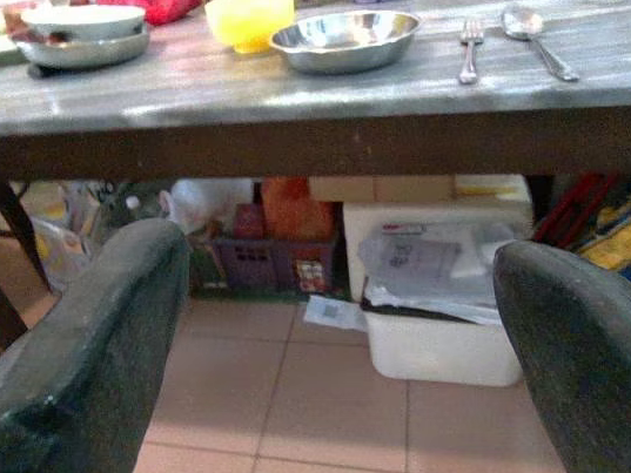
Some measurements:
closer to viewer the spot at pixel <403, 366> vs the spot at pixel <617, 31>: The spot at pixel <617, 31>
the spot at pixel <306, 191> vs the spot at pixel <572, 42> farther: The spot at pixel <306, 191>
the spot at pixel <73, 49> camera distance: 56.8 cm
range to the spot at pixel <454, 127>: 41.2 cm
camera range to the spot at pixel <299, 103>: 42.4 cm
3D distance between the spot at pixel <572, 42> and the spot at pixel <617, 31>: 5.7 cm
